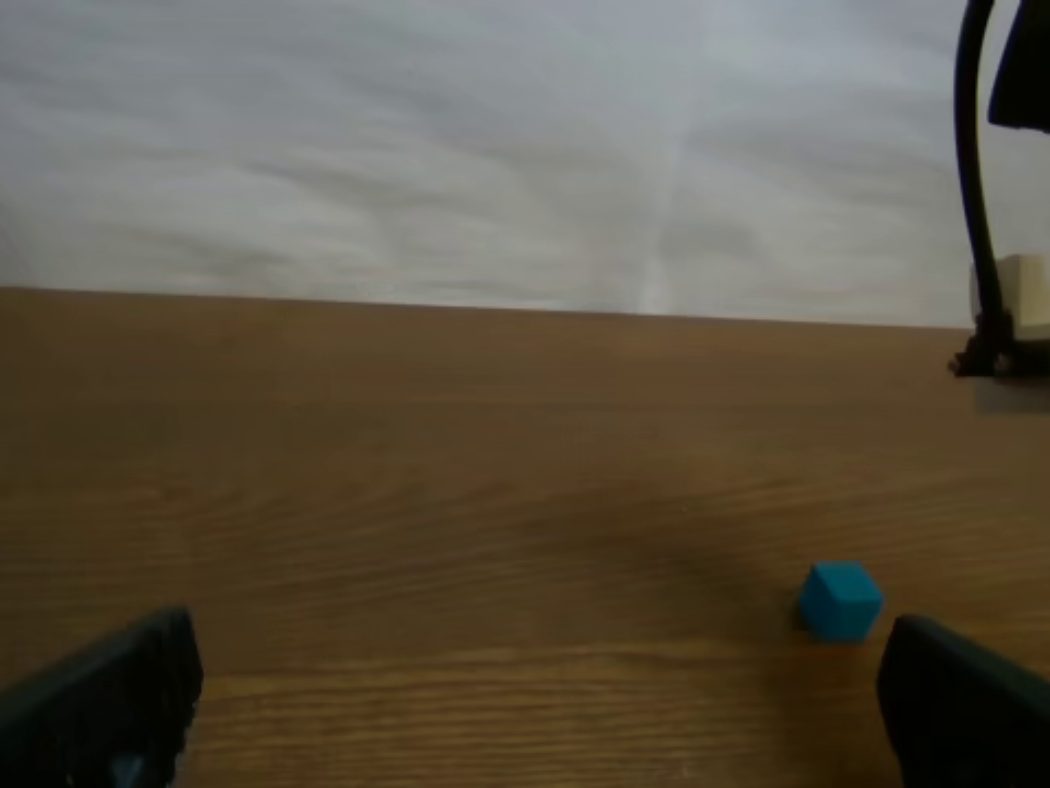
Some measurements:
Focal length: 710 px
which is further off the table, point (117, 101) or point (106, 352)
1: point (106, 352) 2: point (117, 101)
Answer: 2
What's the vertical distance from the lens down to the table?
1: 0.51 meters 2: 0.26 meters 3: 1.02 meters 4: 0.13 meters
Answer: 2
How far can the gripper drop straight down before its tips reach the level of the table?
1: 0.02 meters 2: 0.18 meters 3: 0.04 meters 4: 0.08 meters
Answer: 2
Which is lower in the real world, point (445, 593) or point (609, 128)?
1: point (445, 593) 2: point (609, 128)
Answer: 1
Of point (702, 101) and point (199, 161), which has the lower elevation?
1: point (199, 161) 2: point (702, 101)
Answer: 1
